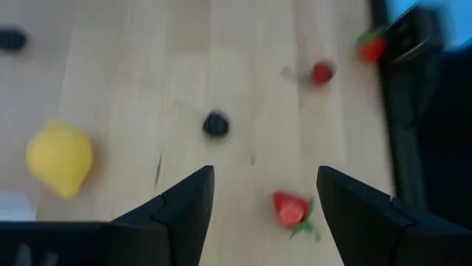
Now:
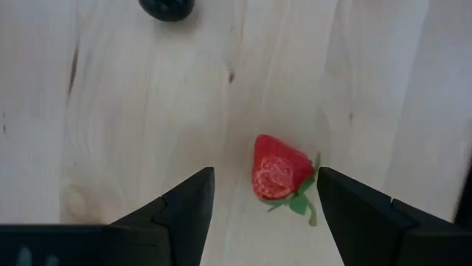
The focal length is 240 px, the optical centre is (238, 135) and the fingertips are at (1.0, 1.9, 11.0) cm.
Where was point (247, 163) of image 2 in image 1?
[271, 209]
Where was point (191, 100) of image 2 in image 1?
[231, 178]
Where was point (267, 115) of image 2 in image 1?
[275, 179]
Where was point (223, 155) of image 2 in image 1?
[254, 207]
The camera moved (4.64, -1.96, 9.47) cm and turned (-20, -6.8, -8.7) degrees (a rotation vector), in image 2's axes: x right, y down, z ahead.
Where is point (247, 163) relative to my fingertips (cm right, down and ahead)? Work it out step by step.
In image 1: (271, 209)
Lens distortion: small
Corrected for the turn = (271, 209) rotated by (20, 6.8, 8.7) degrees = (293, 130)
Disparity in x = 293 - 247 = 46 px
Pixels from centre = 293 - 238 = 55 px
Depth = (focal length · move right - pixels from centre · move ahead) / disparity = (240 · 4.64 - 55 · 9.47) / 46 = (1113.6 - 520.85) / 46 = 592.75 / 46 = 12.9 cm
Right of the camera = (x - centre x) · depth / focal length = (247 - 238) · 12.9 / 240 = 0.5 cm
Down from the camera = (y - centre y) · depth / focal length = (163 - 135) · 12.9 / 240 = 1.5 cm
Offset = (right, down, depth) - fingertips = (0.5, 1.5, 12.9) - (1.0, 1.9, 11.0) = (-0.5, -0.4, 1.9) cm
Between the fingers? no
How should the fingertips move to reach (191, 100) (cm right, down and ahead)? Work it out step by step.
In image 1: (231, 178)
Lens distortion: small
Corrected for the turn = (231, 178) rotated by (20, 6.8, 8.7) degrees = (260, 94)
Disparity in x = 260 - 191 = 69 px
Pixels from centre = 260 - 238 = 22 px
Depth = (focal length · move right - pixels from centre · move ahead) / disparity = (240 · 4.64 - 22 · 9.47) / 69 = (1113.6 - 208.34) / 69 = 905.26 / 69 = 13.1 cm
Right of the camera = (x - centre x) · depth / focal length = (191 - 238) · 13.1 / 240 = -2.6 cm
Down from the camera = (y - centre y) · depth / focal length = (100 - 135) · 13.1 / 240 = -1.9 cm
Offset = (right, down, depth) - fingertips = (-2.6, -1.9, 13.1) - (1.0, 1.9, 11.0) = (-3.6, -3.8, 2.1) cm
Between the fingers? no
